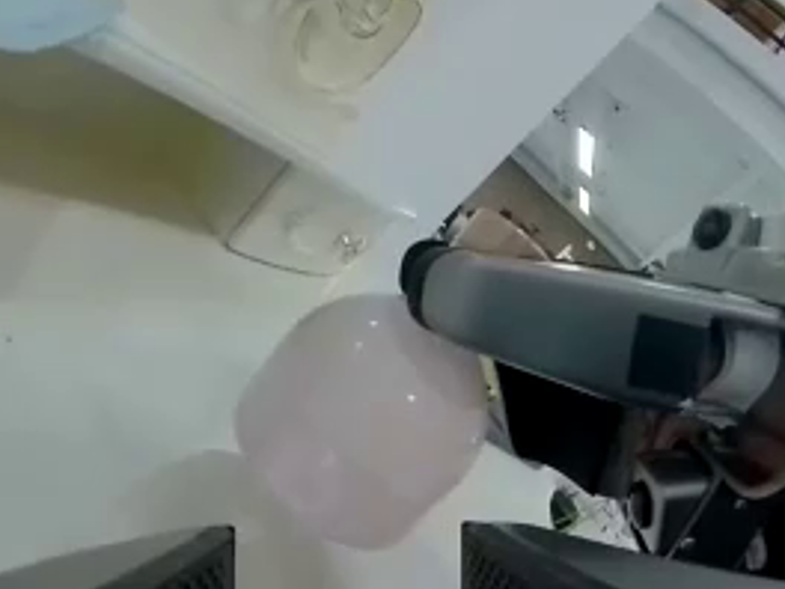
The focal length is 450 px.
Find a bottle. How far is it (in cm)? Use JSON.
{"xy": [364, 417], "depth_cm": 11.4}
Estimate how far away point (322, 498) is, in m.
0.116
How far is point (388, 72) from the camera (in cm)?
40.2
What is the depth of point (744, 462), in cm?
11.7
